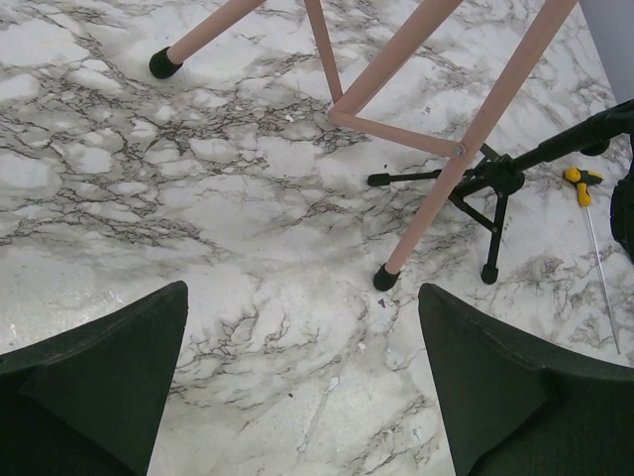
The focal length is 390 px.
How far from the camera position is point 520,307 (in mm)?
447

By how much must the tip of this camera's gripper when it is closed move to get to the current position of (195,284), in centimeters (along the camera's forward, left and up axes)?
(14.9, 8.9, -1.3)

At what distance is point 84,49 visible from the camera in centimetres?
30.5

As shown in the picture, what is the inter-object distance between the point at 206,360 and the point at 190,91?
0.739 feet

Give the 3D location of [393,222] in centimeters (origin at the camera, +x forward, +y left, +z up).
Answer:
(39.7, -7.5, 2.1)

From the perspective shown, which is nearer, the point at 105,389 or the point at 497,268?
the point at 105,389

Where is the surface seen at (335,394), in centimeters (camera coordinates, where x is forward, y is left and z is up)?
(32.5, -1.3, -12.7)

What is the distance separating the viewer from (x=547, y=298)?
0.47 metres

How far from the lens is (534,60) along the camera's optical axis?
20.8 centimetres

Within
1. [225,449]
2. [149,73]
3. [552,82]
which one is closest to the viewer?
[225,449]

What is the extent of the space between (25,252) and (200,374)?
0.14 m

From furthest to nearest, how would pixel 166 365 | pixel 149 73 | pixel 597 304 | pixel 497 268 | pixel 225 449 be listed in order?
pixel 597 304 > pixel 497 268 > pixel 149 73 > pixel 225 449 > pixel 166 365

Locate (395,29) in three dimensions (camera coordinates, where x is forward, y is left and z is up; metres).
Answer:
(0.472, -0.092, 0.261)

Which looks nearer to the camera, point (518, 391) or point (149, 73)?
point (518, 391)

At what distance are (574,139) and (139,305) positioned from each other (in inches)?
13.01

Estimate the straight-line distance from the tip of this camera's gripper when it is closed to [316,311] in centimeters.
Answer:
19.1

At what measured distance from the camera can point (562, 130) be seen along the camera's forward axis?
0.58m

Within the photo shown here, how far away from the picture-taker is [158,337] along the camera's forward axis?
4.78 inches

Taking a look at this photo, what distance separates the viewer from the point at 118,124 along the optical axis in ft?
0.99

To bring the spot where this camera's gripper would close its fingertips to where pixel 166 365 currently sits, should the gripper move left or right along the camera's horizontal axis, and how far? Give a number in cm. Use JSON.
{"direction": "left", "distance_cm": 4.4}

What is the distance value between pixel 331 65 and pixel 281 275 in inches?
7.04

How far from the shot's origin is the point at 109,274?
0.27 meters

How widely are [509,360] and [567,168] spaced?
593 mm

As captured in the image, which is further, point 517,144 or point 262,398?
point 517,144

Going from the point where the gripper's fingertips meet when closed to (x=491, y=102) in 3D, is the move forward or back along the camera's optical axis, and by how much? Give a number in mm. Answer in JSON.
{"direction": "forward", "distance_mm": 69}

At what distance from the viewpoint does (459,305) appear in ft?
0.38

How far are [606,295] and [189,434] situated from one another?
550 mm
